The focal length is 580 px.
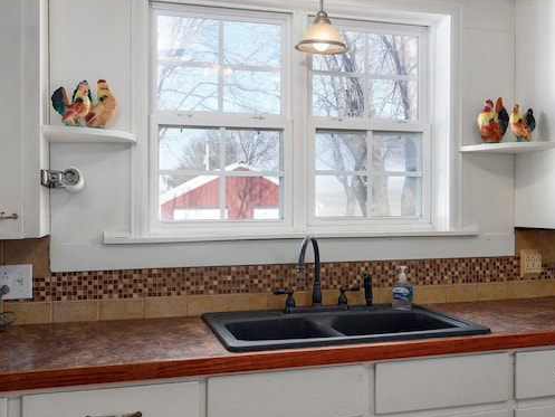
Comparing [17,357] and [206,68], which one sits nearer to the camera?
[17,357]

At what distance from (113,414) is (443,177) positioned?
169 cm

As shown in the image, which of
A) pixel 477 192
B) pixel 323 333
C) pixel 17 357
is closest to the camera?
pixel 17 357

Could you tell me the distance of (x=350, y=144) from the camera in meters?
2.54

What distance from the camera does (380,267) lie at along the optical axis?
245 cm

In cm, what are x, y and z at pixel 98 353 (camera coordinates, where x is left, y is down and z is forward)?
(52, 42, 169)

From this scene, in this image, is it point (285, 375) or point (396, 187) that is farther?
point (396, 187)

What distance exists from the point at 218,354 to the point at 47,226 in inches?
34.4

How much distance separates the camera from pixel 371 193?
256 cm

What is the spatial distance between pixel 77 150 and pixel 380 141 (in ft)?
4.17

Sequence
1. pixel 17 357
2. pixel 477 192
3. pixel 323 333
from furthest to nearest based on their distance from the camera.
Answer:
1. pixel 477 192
2. pixel 323 333
3. pixel 17 357

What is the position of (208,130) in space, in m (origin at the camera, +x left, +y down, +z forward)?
(0.28, -0.32, 2.39)

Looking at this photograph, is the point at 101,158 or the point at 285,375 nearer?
the point at 285,375

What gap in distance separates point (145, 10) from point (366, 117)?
3.34ft

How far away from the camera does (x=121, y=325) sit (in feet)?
6.82

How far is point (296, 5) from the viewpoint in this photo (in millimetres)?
2393

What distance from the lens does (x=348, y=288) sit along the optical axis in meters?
2.32

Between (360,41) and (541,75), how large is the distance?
796 millimetres

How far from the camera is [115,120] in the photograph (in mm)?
2211

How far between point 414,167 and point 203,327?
4.04 ft

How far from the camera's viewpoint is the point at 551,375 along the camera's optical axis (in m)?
1.92

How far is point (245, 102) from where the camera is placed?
2425 millimetres

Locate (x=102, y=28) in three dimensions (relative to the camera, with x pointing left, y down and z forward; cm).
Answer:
(65, -67, 219)
